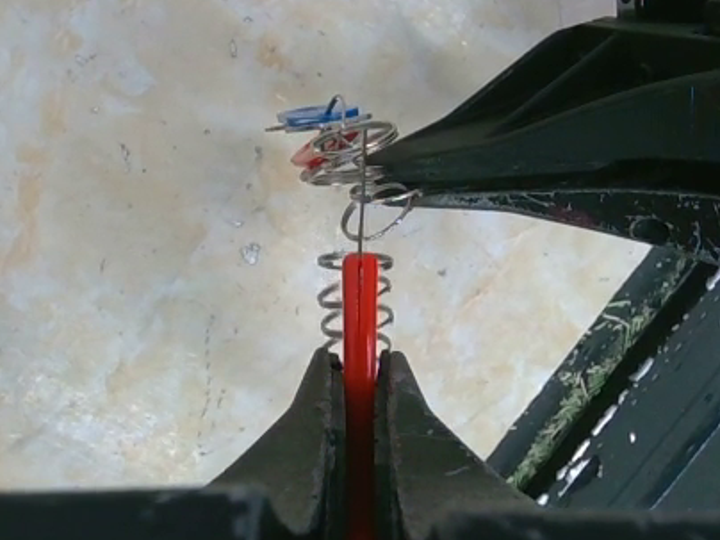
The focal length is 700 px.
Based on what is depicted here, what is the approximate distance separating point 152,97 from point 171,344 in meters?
0.106

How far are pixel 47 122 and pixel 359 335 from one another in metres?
0.206

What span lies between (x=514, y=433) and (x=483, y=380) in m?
0.049

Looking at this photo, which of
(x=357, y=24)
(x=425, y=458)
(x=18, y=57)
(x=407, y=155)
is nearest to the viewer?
(x=425, y=458)

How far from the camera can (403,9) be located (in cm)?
29.5

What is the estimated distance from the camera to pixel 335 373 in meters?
0.128

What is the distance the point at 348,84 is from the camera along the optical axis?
29.7 cm

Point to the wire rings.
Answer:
(332, 300)

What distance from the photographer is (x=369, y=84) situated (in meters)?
0.299

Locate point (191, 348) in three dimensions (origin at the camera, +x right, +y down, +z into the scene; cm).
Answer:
(-7.5, 3.5, 30.9)

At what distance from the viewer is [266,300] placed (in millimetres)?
312

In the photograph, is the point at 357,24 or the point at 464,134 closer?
the point at 464,134

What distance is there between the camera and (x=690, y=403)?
0.381 metres

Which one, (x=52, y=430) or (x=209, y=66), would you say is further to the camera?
(x=52, y=430)

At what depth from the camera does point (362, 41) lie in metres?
0.294

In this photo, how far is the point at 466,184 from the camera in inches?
7.67

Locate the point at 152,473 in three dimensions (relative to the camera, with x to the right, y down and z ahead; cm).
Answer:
(-9.6, 9.4, 31.9)

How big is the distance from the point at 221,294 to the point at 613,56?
0.187m
